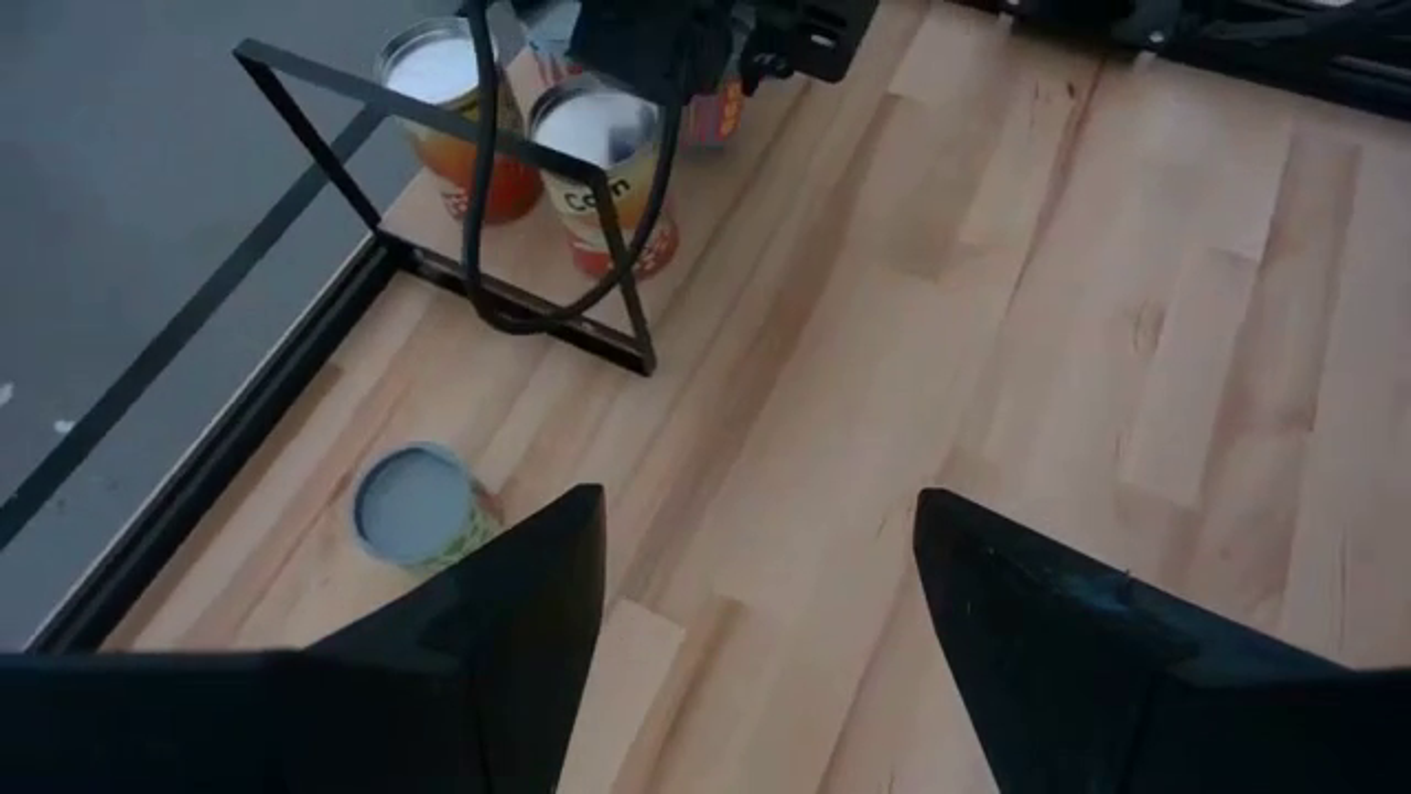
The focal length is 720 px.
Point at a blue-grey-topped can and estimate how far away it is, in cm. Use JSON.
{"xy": [424, 506], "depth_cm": 37.2}
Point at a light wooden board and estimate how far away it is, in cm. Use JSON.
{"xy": [1030, 294], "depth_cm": 46.8}
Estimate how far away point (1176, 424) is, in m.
0.425
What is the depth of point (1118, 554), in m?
0.396
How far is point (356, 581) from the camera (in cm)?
41.2
